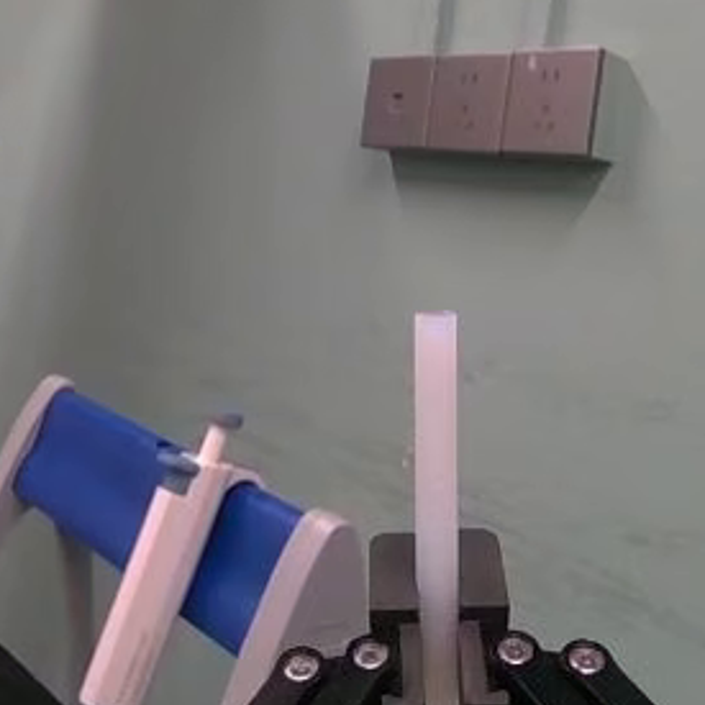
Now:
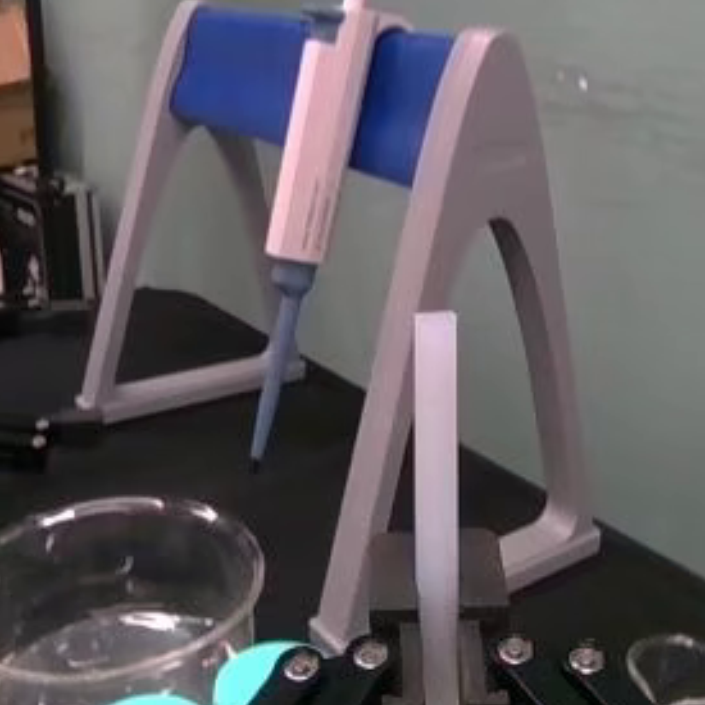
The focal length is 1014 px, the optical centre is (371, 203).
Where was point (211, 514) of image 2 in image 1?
out of view
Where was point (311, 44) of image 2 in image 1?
[162, 492]
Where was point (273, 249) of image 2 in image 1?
[88, 698]
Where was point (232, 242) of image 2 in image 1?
[51, 555]
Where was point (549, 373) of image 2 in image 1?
out of view
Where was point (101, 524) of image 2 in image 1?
out of view
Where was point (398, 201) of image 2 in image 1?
hidden
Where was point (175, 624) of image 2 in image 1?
out of view
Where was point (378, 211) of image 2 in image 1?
hidden
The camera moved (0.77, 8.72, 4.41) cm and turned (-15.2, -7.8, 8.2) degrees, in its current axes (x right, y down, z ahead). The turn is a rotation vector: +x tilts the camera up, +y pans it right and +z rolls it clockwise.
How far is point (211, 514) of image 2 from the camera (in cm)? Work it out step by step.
In image 1: out of view, so can't triangulate
Depth ≈ 34.3 cm
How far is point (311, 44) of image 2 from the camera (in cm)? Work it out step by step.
In image 1: (162, 492)
Lens distortion: small
With the camera's turn undone = (162, 492) rotated by (15.2, 7.8, -8.2) degrees = (331, 229)
Disparity in y = 229 - 44 = 185 px
Pixels from centre = 229 - 203 = 26 px
Depth = (focal length × move down - pixels from centre × move ahead) / disparity = (1014 × 8.72 - 26 × 4.41) / 185 = (8842.08 - 114.66) / 185 = 8727.42 / 185 = 47.2 cm
